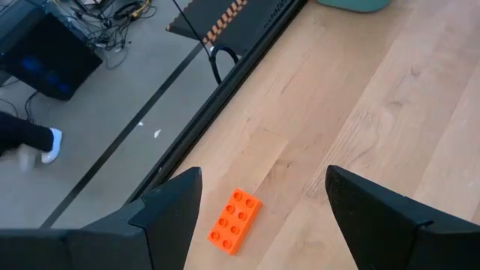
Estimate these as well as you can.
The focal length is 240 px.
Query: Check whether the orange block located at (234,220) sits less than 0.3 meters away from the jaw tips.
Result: Yes
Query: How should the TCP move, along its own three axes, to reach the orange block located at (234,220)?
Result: Left 0.019 meters, down 0.118 meters and forward 0.118 meters
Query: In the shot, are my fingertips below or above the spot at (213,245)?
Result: Above
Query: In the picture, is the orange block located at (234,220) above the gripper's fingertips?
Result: No
